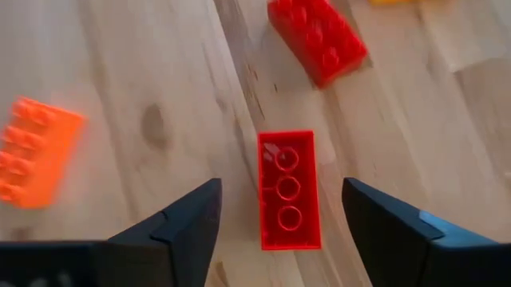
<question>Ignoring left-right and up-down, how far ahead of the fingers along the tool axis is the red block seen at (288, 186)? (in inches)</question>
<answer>1.2 in</answer>
